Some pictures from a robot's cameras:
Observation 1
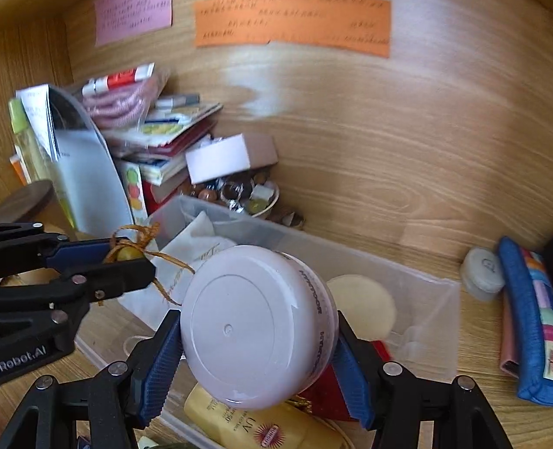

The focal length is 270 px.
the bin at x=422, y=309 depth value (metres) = 0.18
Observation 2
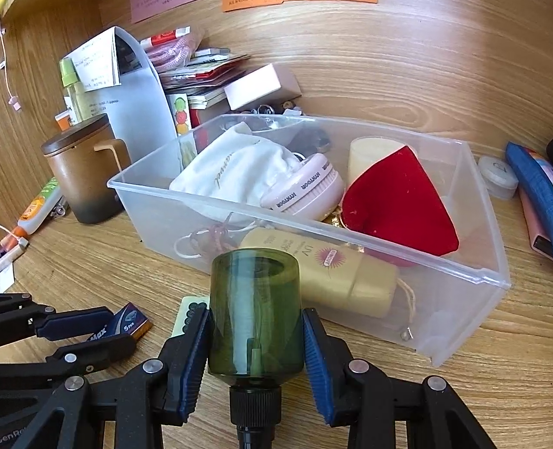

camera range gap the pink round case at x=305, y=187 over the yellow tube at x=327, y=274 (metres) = 0.04
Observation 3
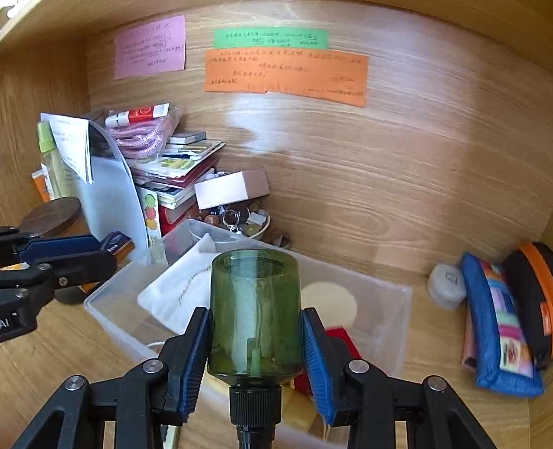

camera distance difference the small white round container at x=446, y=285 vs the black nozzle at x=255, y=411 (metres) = 0.22
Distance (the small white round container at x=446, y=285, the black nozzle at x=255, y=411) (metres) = 0.32
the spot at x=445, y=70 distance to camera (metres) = 0.22
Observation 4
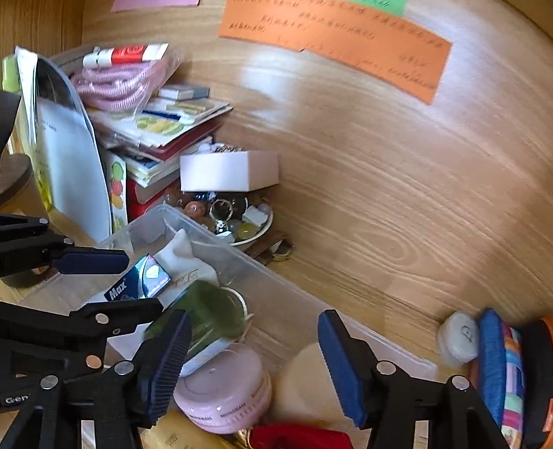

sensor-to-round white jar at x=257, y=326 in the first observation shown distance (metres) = 0.08
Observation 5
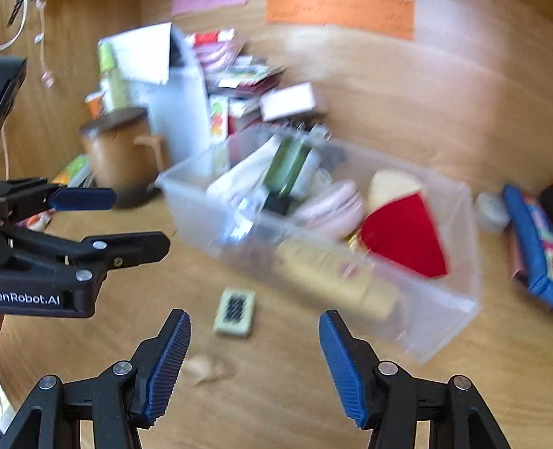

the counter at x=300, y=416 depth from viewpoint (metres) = 0.14
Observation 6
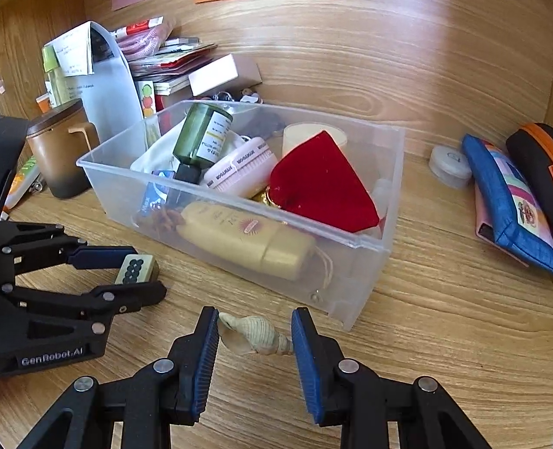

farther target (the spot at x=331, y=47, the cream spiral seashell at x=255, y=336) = spot at x=331, y=47
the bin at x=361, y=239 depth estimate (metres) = 0.11
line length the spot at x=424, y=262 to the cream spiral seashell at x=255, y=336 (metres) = 0.17
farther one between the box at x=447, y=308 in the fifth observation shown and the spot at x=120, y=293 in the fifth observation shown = spot at x=120, y=293 in the fifth observation shown
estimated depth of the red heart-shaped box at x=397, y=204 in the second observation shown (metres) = 0.16
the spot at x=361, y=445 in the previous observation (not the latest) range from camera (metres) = 0.12
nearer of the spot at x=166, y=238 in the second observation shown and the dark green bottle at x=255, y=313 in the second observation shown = dark green bottle at x=255, y=313 in the second observation shown
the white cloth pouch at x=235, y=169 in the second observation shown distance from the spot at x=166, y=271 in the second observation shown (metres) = 0.11
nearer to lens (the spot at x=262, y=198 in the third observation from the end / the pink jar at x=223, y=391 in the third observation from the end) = pink jar at x=223, y=391 in the third observation from the end
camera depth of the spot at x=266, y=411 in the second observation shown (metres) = 0.08
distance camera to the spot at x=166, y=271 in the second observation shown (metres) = 0.20
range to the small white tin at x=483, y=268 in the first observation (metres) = 0.24
